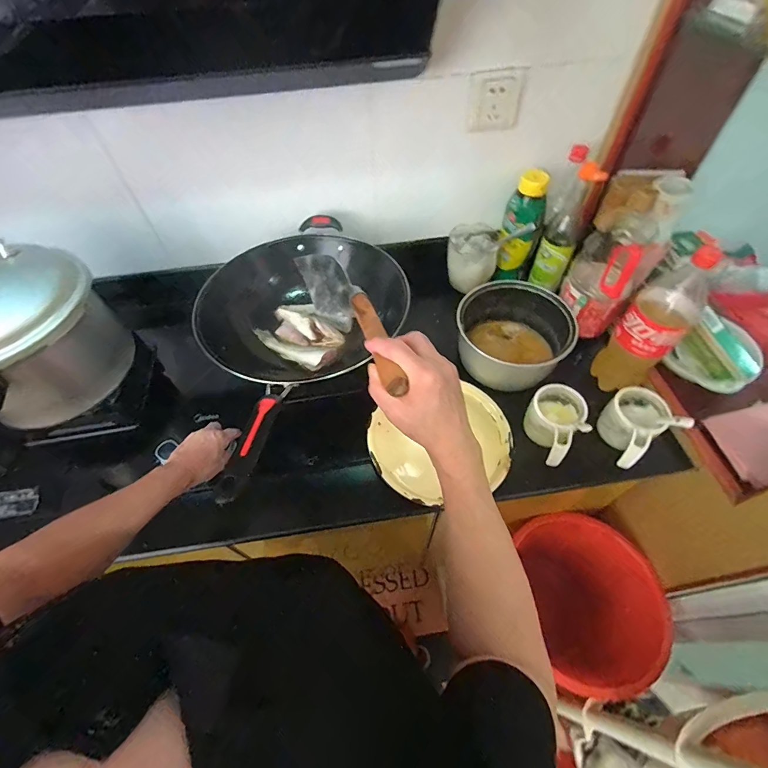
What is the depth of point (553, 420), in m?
0.586
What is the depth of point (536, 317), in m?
0.659
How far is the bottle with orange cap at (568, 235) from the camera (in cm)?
71.4
